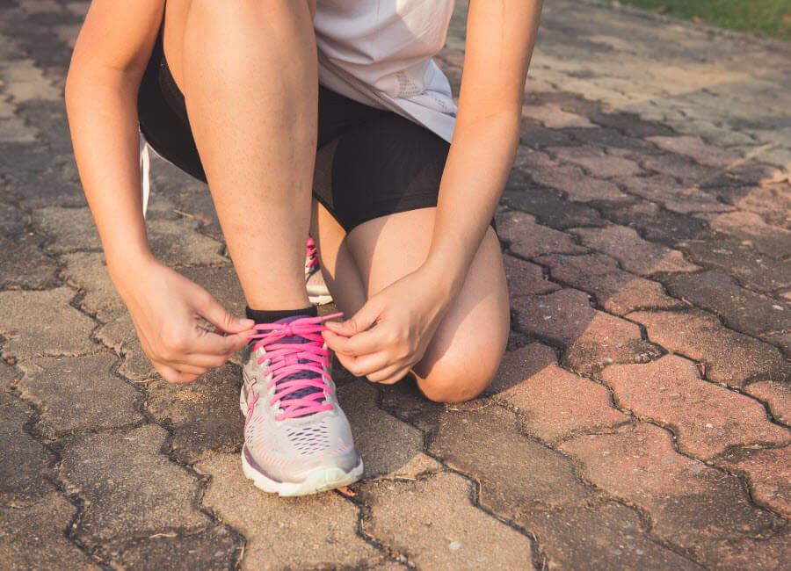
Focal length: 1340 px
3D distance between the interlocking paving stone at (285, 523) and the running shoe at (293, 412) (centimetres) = 10.0
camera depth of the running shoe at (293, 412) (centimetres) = 118.4
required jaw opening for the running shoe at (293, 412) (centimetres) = 8.2
